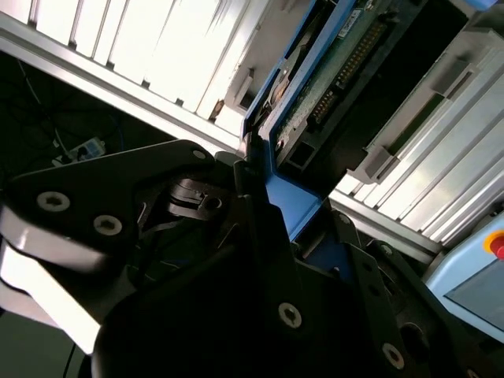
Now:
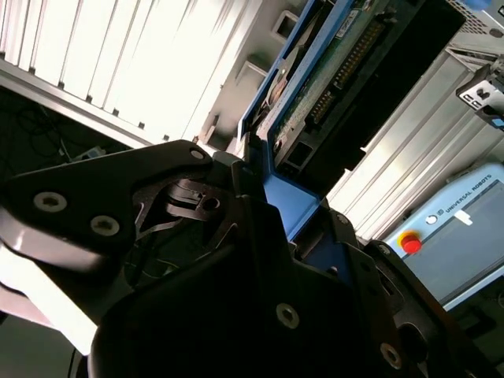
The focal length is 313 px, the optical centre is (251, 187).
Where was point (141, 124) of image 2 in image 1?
[145, 83]
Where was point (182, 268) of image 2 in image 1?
on the gripper
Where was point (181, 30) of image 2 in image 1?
out of view
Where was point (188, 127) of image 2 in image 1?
[208, 92]
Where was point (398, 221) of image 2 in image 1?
[480, 220]
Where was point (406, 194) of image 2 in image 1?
[495, 182]
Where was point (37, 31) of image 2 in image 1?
out of view
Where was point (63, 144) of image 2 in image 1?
[58, 135]
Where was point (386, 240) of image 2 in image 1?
[466, 243]
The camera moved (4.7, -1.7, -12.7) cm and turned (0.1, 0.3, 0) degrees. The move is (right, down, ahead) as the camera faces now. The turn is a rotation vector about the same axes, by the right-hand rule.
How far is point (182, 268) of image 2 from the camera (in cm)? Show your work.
In image 1: it moves with the camera, so can't triangulate
Estimated depth ≈ 7.5 cm
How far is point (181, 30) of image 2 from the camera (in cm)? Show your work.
In image 1: out of view, so can't triangulate
Estimated depth ≈ 39.8 cm
